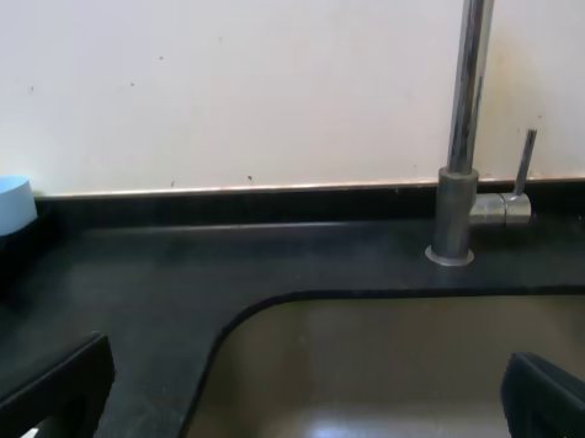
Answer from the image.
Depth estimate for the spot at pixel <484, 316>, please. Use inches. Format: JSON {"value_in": 14.6}
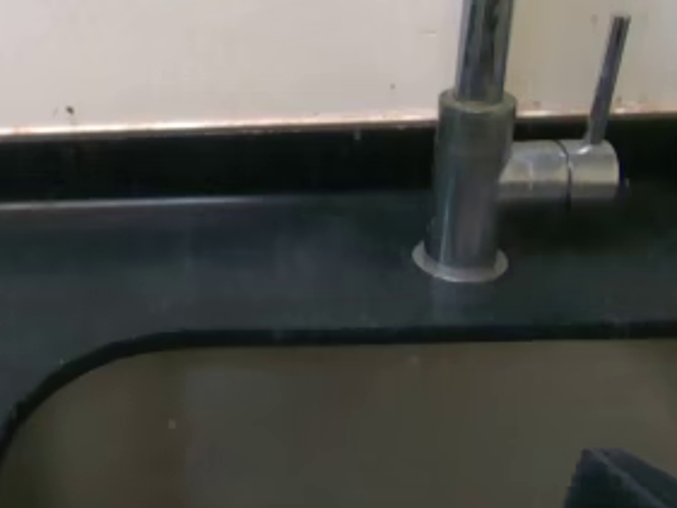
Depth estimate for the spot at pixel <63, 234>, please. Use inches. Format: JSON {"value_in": 17.7}
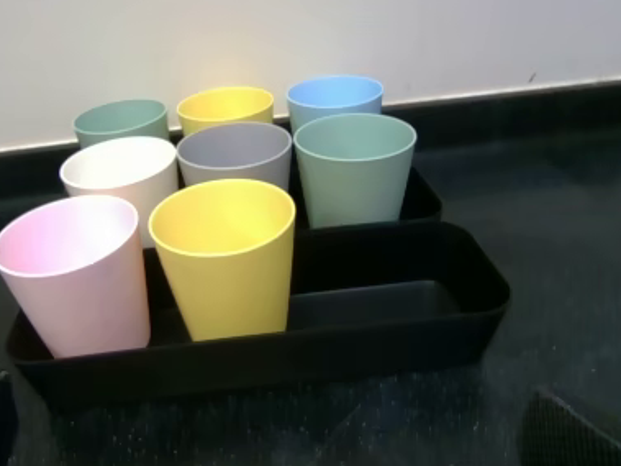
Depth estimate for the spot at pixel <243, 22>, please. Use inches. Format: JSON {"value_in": 17.3}
